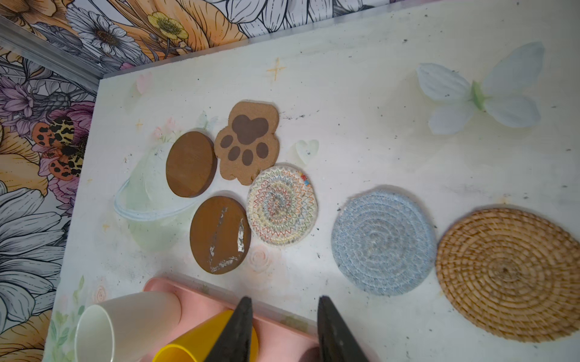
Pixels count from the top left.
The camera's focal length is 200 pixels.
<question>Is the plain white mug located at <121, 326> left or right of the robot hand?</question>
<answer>Confirmed: left.</answer>
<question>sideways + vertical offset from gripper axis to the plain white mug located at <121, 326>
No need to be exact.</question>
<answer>Go 19 cm left and 15 cm down.</answer>
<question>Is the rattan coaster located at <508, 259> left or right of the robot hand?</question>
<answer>Confirmed: right.</answer>
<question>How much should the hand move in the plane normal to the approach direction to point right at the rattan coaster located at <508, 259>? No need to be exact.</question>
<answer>It's 21 cm right and 5 cm down in the gripper's frame.</answer>
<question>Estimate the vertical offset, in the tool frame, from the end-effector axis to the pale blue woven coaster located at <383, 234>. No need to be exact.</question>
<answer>Move the gripper 5 cm down.</answer>
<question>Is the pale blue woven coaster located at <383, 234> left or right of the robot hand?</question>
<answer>Confirmed: right.</answer>
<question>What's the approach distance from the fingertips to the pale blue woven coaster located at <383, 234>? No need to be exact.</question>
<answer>12 cm or so.</answer>
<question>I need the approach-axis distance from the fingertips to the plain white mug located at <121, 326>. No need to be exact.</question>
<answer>That'd be 9 cm.</answer>
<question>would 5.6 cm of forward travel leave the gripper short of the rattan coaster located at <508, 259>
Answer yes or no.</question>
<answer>Yes</answer>
